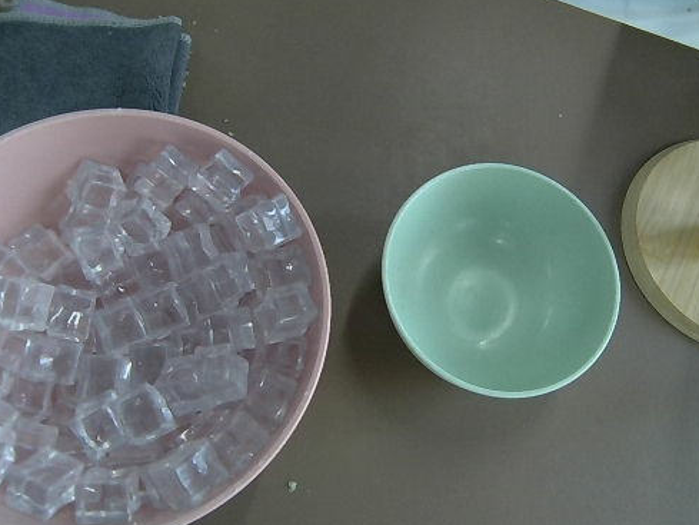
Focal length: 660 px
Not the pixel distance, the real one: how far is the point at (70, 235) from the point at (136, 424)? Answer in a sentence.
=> It's about 0.106 m.
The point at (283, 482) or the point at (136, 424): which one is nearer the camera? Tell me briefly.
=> Should be the point at (136, 424).
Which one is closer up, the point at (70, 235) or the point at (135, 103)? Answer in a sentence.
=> It looks like the point at (70, 235) is nearer.
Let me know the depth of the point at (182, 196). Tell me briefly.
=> Roughly 0.344 m from the viewpoint.
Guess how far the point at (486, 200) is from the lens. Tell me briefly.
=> 0.391 m.
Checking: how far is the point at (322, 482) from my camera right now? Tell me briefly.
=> Roughly 0.374 m from the viewpoint.
